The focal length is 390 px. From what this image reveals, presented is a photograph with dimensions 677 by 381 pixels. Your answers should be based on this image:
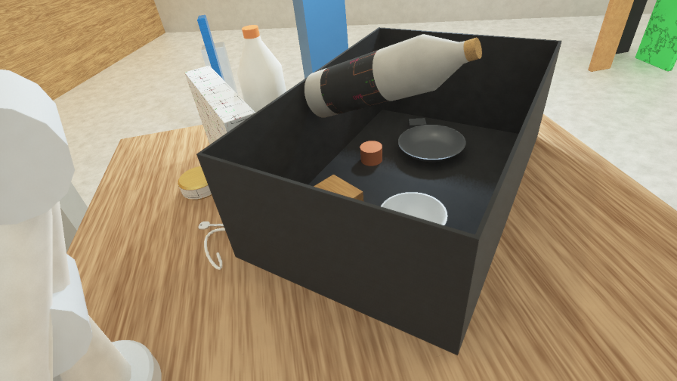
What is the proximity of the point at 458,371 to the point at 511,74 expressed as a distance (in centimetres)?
63.8

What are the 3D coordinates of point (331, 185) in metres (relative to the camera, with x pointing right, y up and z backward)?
(-0.013, 0.009, -0.723)

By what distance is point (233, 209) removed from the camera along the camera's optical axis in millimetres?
601

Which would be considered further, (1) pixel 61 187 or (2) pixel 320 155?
(2) pixel 320 155

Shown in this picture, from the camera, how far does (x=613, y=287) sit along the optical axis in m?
0.58

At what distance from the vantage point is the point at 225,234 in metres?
0.75

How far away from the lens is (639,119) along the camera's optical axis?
7.150 ft

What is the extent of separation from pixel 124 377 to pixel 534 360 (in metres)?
0.52

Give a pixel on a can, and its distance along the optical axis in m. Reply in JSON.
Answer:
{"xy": [194, 184], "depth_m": 0.826}

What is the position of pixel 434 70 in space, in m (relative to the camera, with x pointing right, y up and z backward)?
(0.144, 0.180, -0.588)

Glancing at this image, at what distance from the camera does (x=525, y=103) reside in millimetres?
872

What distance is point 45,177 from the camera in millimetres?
307

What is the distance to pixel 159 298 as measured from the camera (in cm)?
64.3

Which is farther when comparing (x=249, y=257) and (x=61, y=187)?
(x=249, y=257)

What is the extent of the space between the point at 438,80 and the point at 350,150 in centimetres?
36.1

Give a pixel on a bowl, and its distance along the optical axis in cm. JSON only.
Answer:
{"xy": [431, 143], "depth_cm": 91.6}

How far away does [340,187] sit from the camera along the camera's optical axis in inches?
28.16

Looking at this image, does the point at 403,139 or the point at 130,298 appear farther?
the point at 403,139

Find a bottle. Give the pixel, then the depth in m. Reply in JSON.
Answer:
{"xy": [387, 74], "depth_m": 0.619}

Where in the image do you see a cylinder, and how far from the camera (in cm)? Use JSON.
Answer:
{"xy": [371, 153], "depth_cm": 85.3}

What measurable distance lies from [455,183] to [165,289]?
57.8 centimetres
